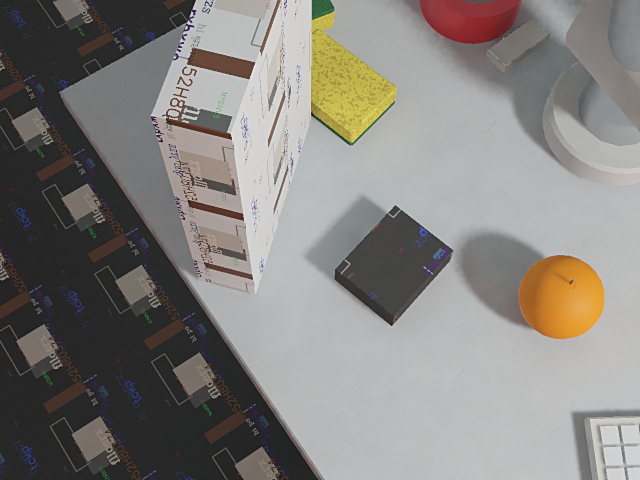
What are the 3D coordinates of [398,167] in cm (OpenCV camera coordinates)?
(8.1, -7.5, 101.4)

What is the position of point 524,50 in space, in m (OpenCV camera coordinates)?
(0.219, -0.203, 1.053)

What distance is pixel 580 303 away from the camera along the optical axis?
2.903 feet

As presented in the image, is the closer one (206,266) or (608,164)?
(206,266)

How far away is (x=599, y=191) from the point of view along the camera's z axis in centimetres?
100.5

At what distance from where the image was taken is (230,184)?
736 millimetres

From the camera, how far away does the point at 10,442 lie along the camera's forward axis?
158.7 cm

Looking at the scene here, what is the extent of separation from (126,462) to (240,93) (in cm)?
104.3

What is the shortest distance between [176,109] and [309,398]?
0.355 m

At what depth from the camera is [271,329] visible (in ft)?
3.098

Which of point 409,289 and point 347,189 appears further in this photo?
point 347,189

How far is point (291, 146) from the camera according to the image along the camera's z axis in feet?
3.100

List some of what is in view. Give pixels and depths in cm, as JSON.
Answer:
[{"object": "box", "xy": [235, 129], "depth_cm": 67.0}, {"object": "block", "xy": [517, 45], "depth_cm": 105.6}]

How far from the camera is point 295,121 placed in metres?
0.930

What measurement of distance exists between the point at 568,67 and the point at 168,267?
888mm

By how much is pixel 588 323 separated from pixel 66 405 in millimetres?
993

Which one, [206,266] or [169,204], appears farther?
[169,204]

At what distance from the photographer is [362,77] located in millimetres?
1019
